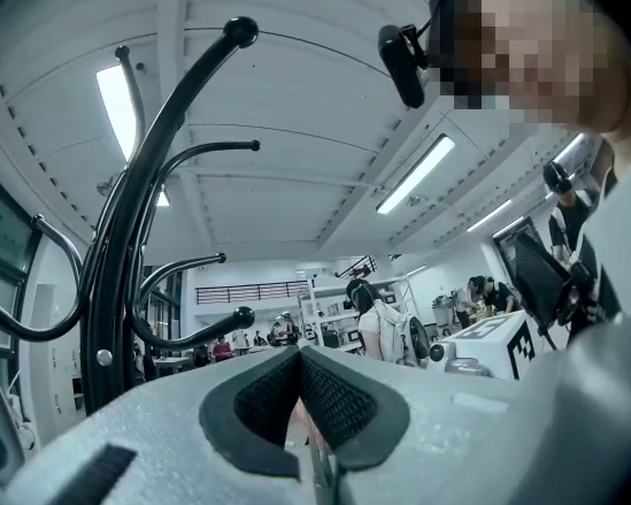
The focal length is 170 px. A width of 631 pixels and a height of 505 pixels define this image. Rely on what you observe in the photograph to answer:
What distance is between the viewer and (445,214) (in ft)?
10.537

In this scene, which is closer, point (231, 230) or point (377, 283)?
point (231, 230)

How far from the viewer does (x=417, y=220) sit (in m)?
3.382

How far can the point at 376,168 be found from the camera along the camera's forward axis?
1889 mm

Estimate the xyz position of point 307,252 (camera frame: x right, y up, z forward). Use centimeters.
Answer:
(-14.9, 0.2, 322.1)

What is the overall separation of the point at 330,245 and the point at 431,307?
393.7 cm

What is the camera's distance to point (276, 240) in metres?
3.045

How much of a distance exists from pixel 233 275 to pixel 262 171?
12.432ft

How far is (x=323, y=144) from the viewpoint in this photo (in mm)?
1581

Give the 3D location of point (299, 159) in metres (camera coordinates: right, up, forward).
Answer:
(-0.153, 0.965, 1.678)

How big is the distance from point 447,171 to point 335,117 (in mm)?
2009

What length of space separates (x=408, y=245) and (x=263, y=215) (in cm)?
349.6

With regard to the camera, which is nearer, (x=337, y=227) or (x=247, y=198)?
(x=247, y=198)

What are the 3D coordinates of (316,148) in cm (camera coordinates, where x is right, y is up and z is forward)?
(2.5, 103.9, 161.2)

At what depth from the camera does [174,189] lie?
1503mm

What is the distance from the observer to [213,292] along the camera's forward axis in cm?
434.4

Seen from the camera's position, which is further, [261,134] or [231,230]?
[231,230]

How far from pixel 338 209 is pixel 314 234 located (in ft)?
2.277

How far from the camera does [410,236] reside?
11.955 feet

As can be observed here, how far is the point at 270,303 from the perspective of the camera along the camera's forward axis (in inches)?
177.09

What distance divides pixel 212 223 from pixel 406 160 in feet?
8.747

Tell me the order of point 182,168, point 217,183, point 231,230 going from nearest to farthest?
1. point 182,168
2. point 217,183
3. point 231,230

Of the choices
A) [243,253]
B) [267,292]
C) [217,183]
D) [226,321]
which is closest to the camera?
[226,321]
